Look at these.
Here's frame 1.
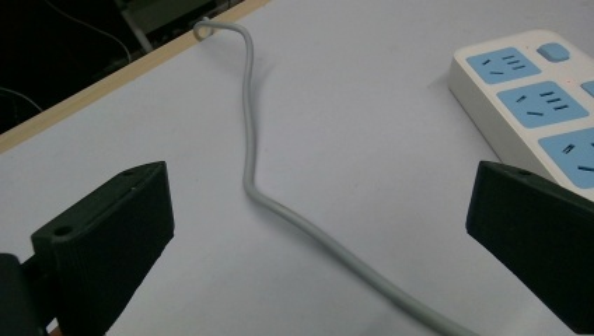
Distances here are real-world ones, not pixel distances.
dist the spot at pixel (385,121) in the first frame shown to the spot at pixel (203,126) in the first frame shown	16.5 centimetres
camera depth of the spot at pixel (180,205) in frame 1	23.4 centimetres
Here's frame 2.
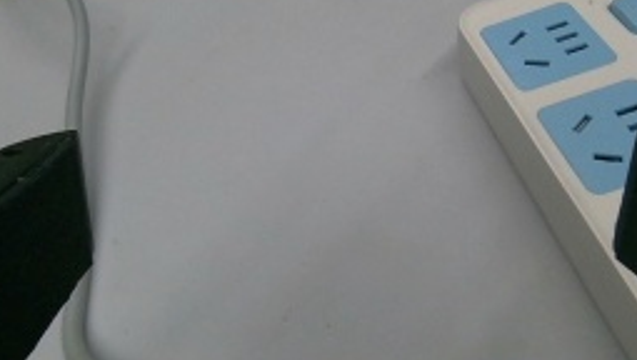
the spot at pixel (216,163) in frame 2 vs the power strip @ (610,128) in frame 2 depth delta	6.7 centimetres
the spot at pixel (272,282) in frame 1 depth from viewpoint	18.0 centimetres
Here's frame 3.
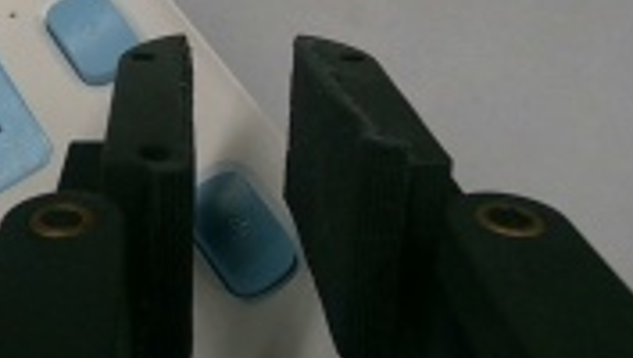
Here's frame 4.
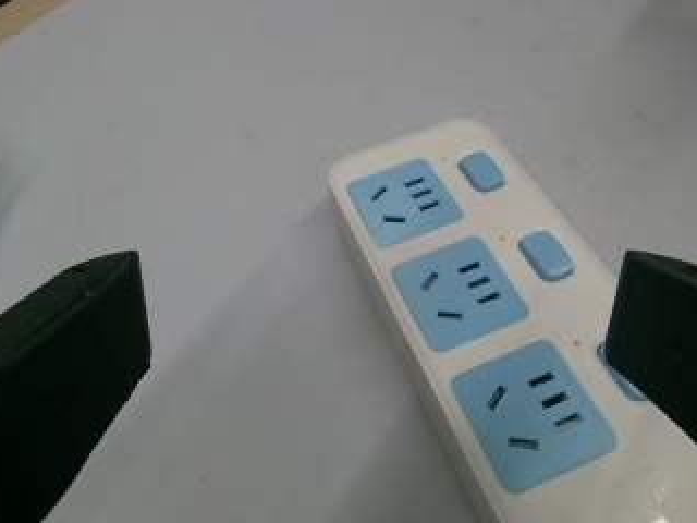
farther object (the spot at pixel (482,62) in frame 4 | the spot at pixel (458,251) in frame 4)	The spot at pixel (482,62) in frame 4
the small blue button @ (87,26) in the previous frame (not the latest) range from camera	12.3 centimetres
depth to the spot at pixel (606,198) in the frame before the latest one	15.3 centimetres
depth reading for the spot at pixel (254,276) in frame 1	18.5 centimetres
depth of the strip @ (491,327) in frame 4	14.8 centimetres
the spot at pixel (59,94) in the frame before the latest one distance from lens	12.0 centimetres
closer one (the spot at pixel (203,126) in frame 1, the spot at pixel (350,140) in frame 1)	The spot at pixel (350,140) in frame 1
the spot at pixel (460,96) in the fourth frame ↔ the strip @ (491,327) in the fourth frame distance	14.1 centimetres
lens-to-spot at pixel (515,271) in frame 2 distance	17.7 centimetres
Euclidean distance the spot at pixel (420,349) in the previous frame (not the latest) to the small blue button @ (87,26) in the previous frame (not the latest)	7.5 centimetres
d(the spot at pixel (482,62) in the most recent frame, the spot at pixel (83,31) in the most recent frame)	26.4 centimetres
